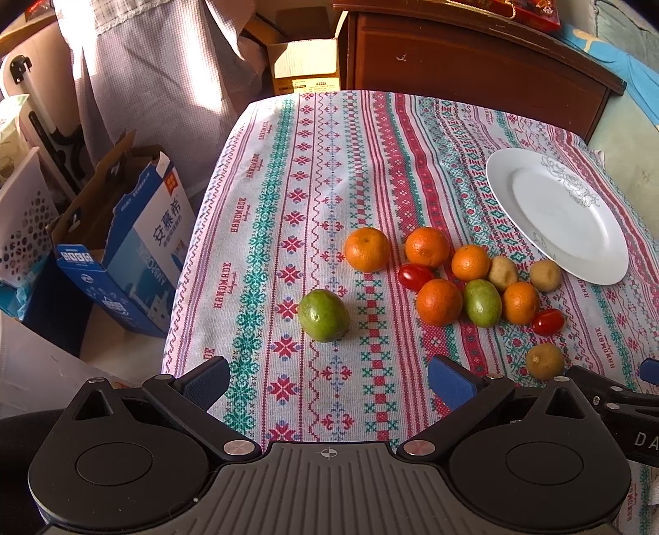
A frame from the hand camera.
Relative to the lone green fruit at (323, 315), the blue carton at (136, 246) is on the left in the image.
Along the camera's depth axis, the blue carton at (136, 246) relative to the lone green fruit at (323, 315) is farther.
